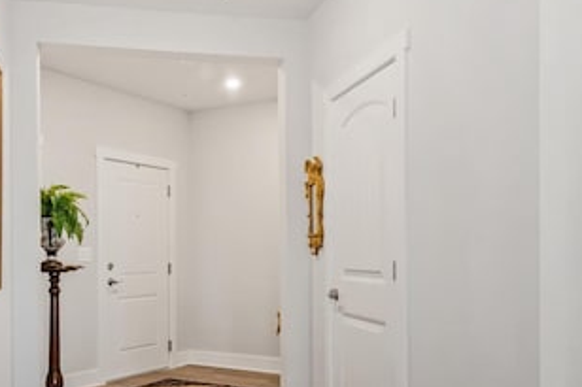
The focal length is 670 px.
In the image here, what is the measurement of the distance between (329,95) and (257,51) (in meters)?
0.66

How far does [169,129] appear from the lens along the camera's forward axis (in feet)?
21.9

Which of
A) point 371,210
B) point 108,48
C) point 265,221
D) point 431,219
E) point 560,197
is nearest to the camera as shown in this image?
point 560,197

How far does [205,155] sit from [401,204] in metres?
4.12

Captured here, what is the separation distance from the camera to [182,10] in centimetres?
414

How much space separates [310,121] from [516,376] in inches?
95.4

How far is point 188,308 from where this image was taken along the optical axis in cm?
675

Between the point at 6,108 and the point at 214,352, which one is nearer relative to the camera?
the point at 6,108

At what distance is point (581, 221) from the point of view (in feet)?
6.93

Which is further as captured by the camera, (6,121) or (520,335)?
(6,121)

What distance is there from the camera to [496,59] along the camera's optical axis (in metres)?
2.36

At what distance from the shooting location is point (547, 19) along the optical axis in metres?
2.13

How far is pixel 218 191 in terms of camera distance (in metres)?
6.75

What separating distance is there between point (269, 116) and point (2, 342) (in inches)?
149

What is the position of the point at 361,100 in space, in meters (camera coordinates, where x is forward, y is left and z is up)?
(3.47, -0.35, 0.46)

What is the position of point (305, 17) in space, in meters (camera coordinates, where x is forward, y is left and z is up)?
(4.35, -0.08, 1.09)

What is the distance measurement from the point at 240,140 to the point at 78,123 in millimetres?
1650

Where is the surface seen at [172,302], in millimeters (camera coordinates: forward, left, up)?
(6612, 1187, -1101)

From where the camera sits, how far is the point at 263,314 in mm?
6395

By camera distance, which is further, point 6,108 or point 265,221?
point 265,221

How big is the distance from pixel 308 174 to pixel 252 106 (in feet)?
8.69

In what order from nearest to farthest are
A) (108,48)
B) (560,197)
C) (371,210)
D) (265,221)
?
(560,197)
(371,210)
(108,48)
(265,221)

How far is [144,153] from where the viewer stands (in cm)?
632
